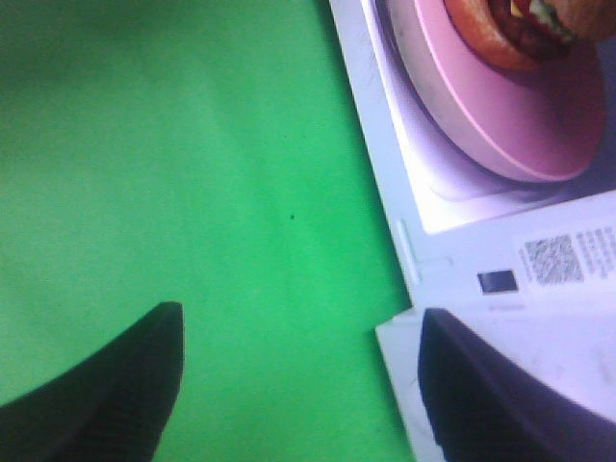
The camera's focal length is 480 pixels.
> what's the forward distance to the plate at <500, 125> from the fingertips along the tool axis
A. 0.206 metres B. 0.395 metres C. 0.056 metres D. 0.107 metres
A
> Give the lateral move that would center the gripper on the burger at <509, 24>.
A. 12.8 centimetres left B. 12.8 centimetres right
B
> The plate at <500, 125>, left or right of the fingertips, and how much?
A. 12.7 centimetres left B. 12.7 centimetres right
B
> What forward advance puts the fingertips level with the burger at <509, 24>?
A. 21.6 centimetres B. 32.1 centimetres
A
